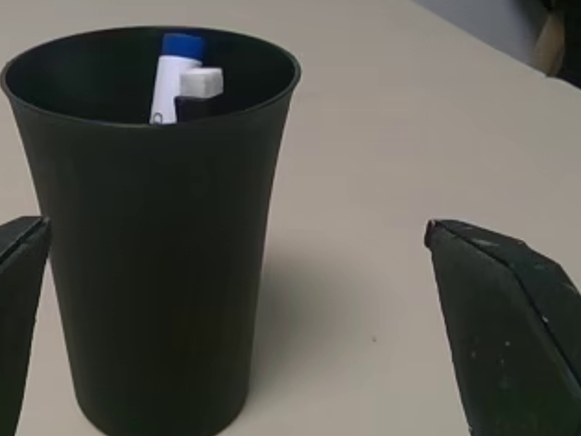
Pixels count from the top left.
What depth does the camera see the surface at column 360, row 145 at?
A) 802 millimetres
B) 131 millimetres
C) 239 millimetres
D) 438 millimetres
D
What depth would a depth sensor at the camera report for the black cup at column 150, row 261?
A) 193 millimetres
B) 93 millimetres
C) 22 millimetres
D) 45 millimetres
A
What's the camera's distance to the surface at column 113, row 331?
A) 120 millimetres
B) 206 millimetres
B
What distance is there between the black cup at column 150, row 261 and the surface at column 120, row 174?
A) 19 millimetres
B) 29 millimetres
B
What distance separates the surface at column 467, row 374 from the camera?
A) 249 millimetres
B) 117 millimetres
C) 55 millimetres
B
In this image, which is closer: the surface at column 120, row 174 or the white marker pen at column 170, row 85?
A) the white marker pen at column 170, row 85
B) the surface at column 120, row 174
B
